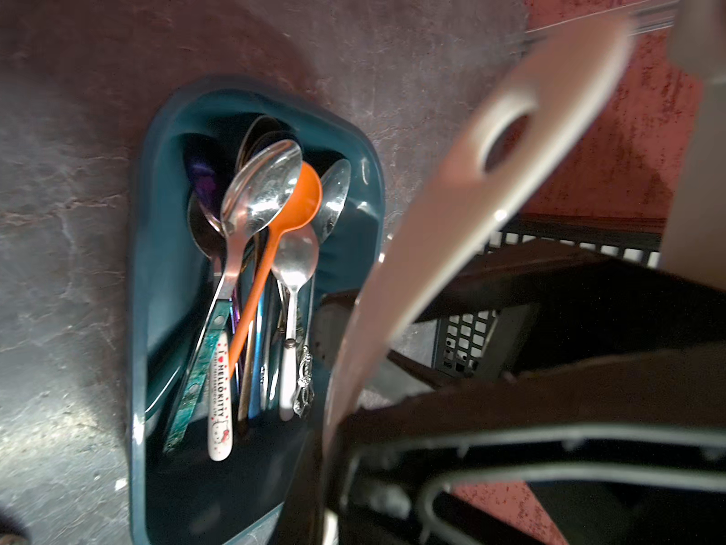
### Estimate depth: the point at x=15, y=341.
Approximately 13.1 cm.

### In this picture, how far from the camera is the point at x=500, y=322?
Approximately 10.2 cm.

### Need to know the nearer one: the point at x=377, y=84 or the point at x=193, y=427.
The point at x=193, y=427.

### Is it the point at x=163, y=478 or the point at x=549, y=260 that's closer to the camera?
The point at x=549, y=260.

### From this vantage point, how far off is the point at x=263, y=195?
Approximately 17.1 cm.

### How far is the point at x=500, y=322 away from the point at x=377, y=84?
Approximately 27.3 cm.

